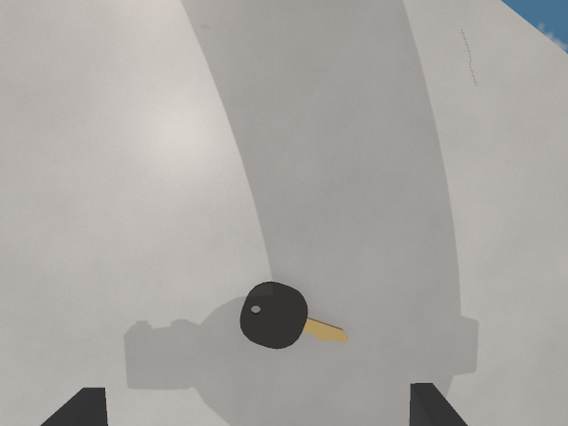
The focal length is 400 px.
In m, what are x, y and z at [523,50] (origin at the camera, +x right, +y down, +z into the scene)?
(0.096, -0.065, 0.159)

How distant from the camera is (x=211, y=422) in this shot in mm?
170

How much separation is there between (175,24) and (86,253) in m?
0.093

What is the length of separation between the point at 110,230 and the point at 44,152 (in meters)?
0.037

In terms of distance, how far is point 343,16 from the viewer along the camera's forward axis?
15.4 centimetres

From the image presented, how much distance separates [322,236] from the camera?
0.163 meters

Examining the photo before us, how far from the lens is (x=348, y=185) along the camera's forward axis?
16.1 cm

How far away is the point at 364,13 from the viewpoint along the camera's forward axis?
154 millimetres

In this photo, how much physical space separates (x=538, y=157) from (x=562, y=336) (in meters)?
0.080

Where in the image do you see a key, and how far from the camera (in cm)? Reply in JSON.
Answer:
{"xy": [281, 318], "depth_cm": 16.3}

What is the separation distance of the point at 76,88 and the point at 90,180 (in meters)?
0.034

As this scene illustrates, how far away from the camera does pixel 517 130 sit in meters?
0.162

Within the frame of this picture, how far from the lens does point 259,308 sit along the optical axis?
165 millimetres

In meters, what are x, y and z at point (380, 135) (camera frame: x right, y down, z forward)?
(0.038, -0.031, 0.160)

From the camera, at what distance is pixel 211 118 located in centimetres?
15.5
